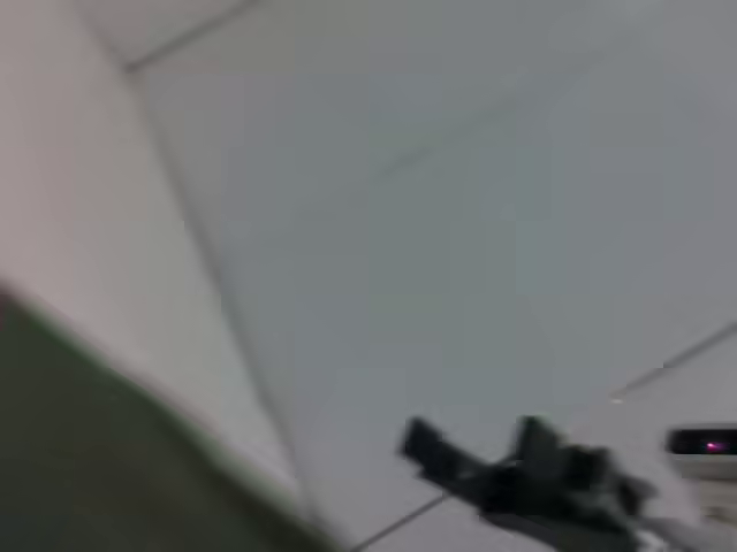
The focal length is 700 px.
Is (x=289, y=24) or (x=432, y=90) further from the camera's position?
(x=432, y=90)

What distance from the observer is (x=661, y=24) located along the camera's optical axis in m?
0.942

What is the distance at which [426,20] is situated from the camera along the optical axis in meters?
0.936

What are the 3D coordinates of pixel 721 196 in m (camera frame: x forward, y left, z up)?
(0.958, -0.487, 0.115)

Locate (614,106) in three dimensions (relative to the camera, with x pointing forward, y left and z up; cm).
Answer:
(98.2, -35.2, 24.3)

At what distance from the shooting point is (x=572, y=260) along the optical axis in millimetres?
926

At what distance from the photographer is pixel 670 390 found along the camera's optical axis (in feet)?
2.960

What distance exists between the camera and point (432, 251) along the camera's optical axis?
669 millimetres

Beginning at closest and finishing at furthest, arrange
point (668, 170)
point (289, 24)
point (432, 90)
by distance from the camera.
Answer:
point (289, 24)
point (432, 90)
point (668, 170)

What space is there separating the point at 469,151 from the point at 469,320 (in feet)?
0.878

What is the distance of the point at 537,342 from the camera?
0.887 metres

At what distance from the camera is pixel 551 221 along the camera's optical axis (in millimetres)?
935

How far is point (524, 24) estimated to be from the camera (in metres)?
0.944

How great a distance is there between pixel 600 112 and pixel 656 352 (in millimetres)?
339

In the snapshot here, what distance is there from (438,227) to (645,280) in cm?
36.8

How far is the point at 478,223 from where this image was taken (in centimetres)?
82.1

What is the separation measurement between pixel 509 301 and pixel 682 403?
0.861 ft

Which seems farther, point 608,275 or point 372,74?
point 608,275

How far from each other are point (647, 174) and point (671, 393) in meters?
0.299

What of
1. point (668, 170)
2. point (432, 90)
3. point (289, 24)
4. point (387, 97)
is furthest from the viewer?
point (668, 170)

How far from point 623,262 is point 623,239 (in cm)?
3.2

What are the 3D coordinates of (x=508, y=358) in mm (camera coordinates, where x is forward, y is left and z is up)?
(758, -159, -84)

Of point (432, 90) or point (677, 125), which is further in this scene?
point (677, 125)
